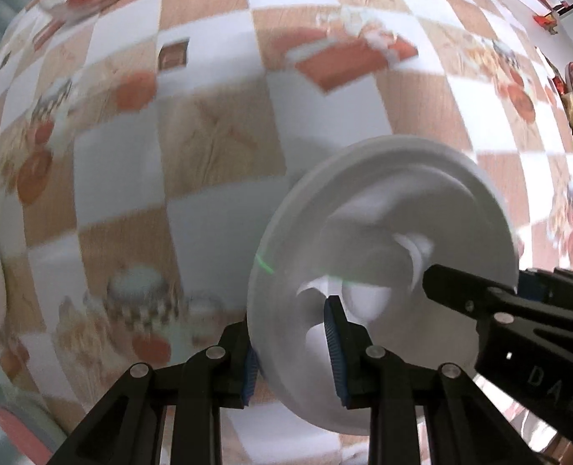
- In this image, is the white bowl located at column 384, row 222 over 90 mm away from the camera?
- yes
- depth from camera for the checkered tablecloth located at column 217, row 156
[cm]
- 13 cm
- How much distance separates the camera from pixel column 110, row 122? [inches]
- 5 in
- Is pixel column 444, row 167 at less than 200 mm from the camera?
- yes
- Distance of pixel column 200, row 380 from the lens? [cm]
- 6 cm
